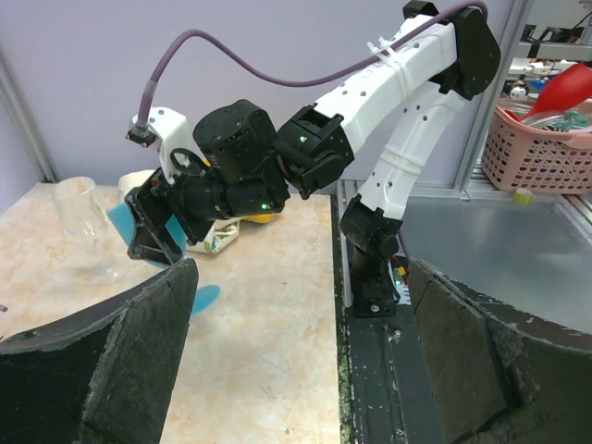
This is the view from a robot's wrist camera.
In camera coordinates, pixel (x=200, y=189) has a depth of 392 millimeters.
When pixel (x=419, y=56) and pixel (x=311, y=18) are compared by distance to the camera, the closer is pixel (x=419, y=56).
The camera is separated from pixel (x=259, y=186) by 373 millimeters.
